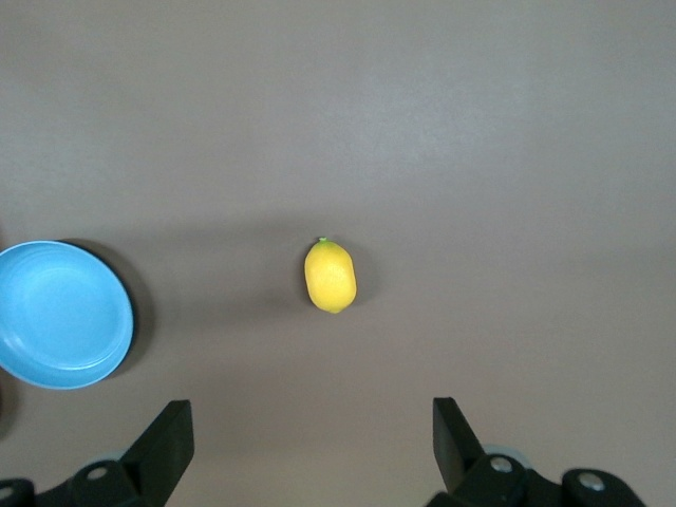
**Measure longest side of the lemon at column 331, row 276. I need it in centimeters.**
about 9.2 cm

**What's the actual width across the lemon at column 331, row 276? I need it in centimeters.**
about 6.1 cm

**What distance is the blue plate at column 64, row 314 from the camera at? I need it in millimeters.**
about 539 mm

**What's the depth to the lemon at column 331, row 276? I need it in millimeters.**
about 470 mm

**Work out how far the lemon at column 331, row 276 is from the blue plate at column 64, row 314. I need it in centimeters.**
about 36.7 cm

